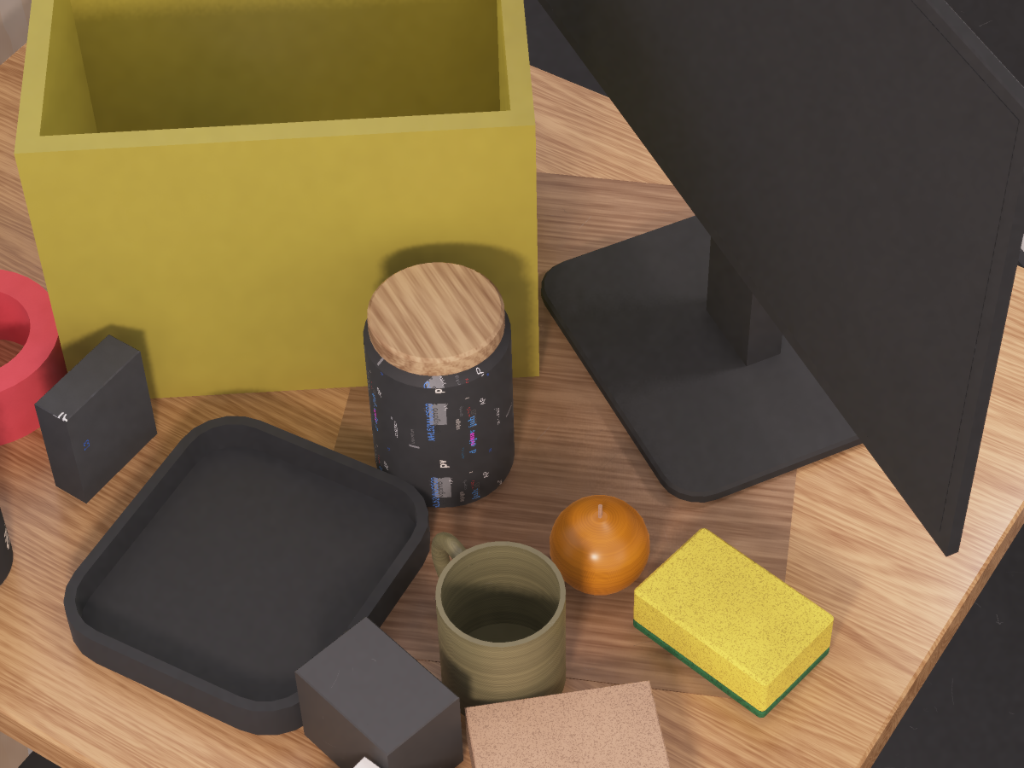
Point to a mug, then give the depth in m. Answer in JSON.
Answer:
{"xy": [498, 611], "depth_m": 1.386}

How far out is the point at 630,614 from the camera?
140.3 centimetres

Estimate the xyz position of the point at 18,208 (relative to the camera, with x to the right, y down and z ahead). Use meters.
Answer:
(-0.343, -0.122, 1.639)

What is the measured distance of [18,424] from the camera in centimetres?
149.3

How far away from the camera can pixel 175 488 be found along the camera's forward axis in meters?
1.467

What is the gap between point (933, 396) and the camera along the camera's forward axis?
4.102 feet

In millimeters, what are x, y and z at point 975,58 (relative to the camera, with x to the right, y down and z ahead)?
(214, -150, 1088)

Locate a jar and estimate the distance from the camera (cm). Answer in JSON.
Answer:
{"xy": [440, 382], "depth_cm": 136.6}

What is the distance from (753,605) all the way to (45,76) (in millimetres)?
520

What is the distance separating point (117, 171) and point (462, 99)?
30.4 centimetres

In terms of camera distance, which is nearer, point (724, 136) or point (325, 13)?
point (724, 136)

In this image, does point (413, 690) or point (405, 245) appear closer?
point (413, 690)

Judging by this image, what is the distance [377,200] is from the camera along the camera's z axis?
140.0 cm

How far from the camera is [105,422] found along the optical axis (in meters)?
1.444

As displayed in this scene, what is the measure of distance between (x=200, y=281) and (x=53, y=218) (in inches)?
3.94

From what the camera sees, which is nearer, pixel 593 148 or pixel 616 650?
pixel 616 650

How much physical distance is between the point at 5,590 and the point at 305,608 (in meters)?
0.184

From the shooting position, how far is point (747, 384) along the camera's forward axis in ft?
4.942

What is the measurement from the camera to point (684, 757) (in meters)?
1.338
